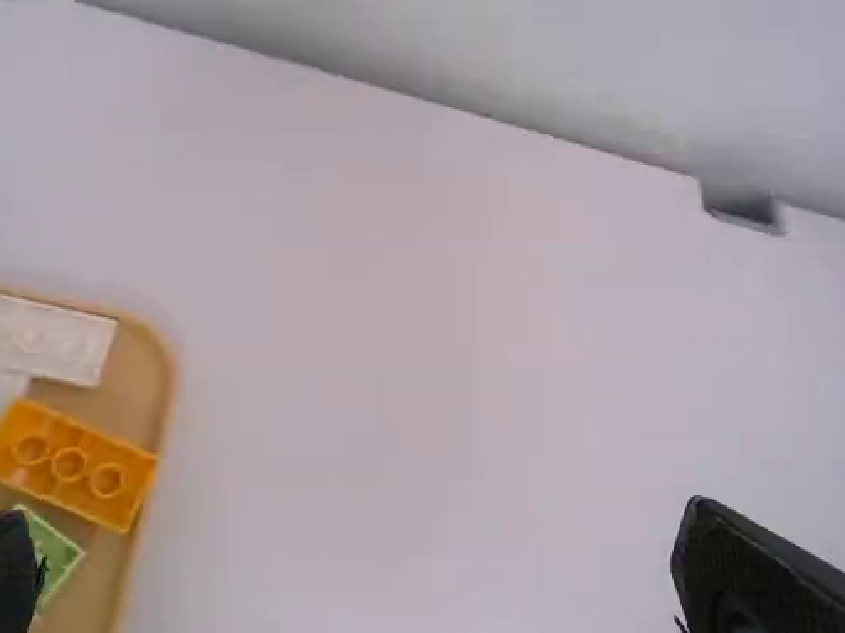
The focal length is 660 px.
sideways alignment to the orange-yellow block:
left by 12.5 cm
end effector approach distance the orange-yellow block:
13.9 cm
